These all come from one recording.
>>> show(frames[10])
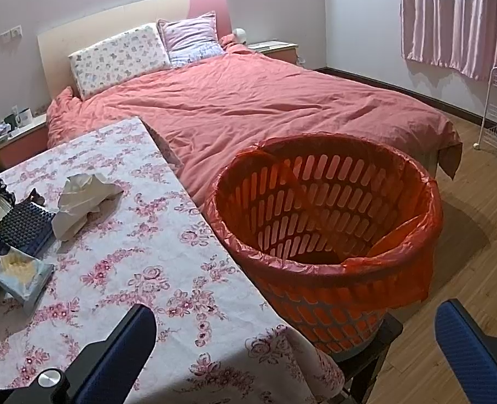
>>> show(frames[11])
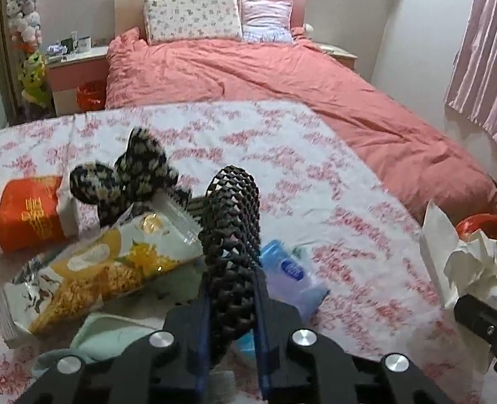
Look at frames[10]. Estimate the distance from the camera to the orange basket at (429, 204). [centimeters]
32.6 cm
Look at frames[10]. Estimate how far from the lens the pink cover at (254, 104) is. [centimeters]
135.8 cm
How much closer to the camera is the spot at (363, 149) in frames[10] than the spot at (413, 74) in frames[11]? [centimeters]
197.2 cm
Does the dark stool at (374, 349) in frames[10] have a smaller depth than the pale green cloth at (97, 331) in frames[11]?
nope
